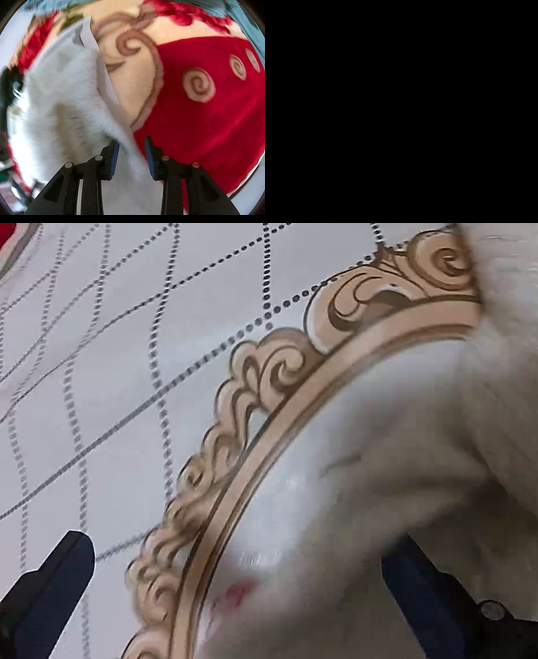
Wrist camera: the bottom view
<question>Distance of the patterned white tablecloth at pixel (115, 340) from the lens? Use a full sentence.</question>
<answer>From where the picture was taken, the patterned white tablecloth at pixel (115, 340) is about 16.0cm away.</answer>
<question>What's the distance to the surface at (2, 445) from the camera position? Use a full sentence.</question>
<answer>The surface at (2, 445) sits 17.3cm from the camera.</answer>
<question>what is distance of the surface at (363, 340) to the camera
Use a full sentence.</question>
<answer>The surface at (363, 340) appears at a camera distance of 12.7cm.</answer>
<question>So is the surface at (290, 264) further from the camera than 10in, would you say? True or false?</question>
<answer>False.</answer>
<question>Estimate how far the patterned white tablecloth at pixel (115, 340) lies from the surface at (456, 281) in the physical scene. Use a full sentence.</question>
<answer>A string stretched from the surface at (456, 281) to the patterned white tablecloth at pixel (115, 340) would measure 16.0cm.</answer>
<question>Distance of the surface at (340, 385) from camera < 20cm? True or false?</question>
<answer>True.</answer>
